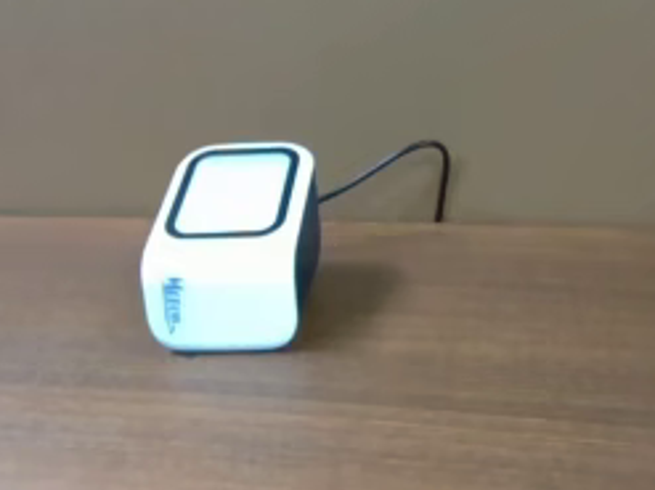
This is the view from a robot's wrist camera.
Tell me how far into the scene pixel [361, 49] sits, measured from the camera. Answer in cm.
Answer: 60.6
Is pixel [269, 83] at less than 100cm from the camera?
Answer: yes
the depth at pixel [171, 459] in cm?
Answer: 42.8
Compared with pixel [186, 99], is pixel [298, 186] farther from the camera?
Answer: no
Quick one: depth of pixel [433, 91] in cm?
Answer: 60.5
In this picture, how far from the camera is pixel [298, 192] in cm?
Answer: 52.7
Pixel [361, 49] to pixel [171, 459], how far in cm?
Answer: 31.6
